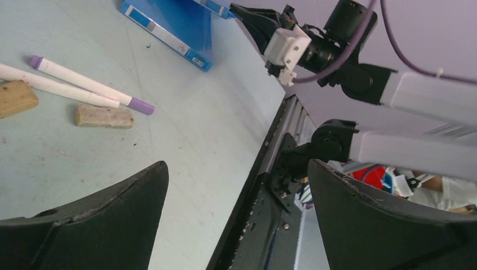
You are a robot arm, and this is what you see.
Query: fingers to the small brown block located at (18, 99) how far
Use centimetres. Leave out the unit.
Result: 18.8
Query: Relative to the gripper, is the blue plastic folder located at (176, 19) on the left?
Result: yes
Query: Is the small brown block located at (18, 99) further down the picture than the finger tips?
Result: no
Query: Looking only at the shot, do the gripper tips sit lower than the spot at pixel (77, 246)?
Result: no
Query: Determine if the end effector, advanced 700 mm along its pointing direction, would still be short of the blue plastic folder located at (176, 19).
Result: no
